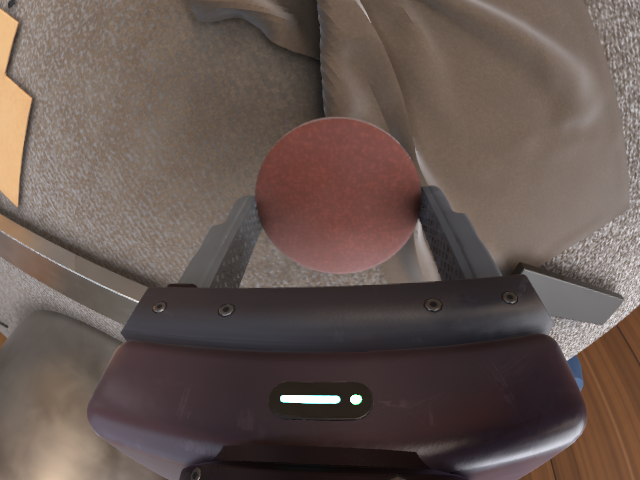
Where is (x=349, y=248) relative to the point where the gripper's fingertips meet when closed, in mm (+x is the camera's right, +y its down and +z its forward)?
(6, 22, 8)

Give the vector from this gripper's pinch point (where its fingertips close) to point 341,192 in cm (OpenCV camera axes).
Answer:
(0.1, -0.6, -1.1)

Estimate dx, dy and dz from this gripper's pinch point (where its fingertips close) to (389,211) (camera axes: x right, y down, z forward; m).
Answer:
(0.025, 0.003, -0.007)

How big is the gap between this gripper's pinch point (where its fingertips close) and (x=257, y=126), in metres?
0.102

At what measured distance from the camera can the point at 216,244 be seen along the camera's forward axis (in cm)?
12.4

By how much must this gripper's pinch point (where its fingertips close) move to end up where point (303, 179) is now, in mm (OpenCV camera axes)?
(-18, -12, -14)

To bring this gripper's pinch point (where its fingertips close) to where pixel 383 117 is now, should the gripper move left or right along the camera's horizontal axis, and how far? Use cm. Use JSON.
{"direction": "right", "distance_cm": 3.4}

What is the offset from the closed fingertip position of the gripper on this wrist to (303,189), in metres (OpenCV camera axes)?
(-0.018, -0.007, -0.011)

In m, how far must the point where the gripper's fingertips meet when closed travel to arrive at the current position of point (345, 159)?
0.029

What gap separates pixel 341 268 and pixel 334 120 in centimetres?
8.4

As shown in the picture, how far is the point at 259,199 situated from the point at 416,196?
0.079 meters

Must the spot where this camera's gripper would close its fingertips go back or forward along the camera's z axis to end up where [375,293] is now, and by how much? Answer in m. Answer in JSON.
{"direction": "back", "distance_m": 0.088}

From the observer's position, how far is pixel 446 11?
153 millimetres

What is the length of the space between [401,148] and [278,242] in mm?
82

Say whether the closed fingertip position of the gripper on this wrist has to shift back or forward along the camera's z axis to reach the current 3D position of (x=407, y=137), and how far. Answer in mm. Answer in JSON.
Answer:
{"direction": "forward", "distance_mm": 39}

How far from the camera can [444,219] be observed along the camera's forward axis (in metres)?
0.124

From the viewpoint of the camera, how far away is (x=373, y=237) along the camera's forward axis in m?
0.165

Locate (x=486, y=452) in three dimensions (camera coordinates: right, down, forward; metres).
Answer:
(0.028, 0.036, 0.039)

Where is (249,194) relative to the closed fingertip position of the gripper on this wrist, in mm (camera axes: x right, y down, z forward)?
(-68, -20, 87)

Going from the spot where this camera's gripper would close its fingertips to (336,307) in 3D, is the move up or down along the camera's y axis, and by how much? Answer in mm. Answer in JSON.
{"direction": "down", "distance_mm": 34}
